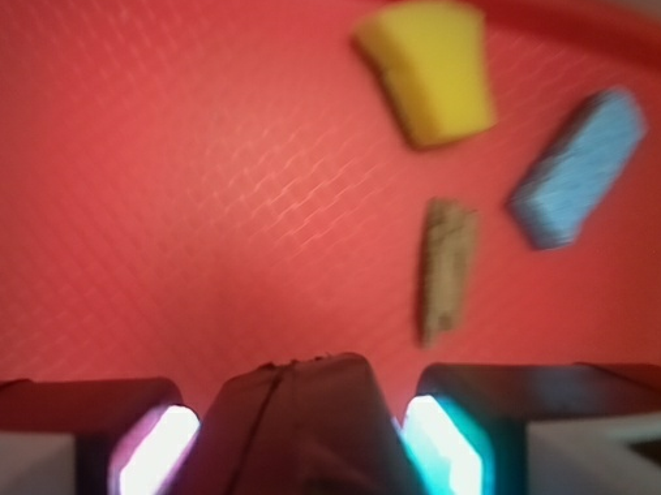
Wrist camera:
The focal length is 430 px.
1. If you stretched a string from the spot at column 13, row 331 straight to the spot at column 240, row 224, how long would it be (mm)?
Around 116 millimetres.
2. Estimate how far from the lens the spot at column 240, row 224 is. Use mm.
Around 191 millimetres.
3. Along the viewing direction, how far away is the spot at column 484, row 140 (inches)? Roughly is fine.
Around 8 inches.
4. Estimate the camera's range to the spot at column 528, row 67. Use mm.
Around 210 millimetres.
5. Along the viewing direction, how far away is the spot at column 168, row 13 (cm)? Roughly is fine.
Around 18 centimetres.
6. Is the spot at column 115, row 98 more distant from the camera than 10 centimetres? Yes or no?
Yes.
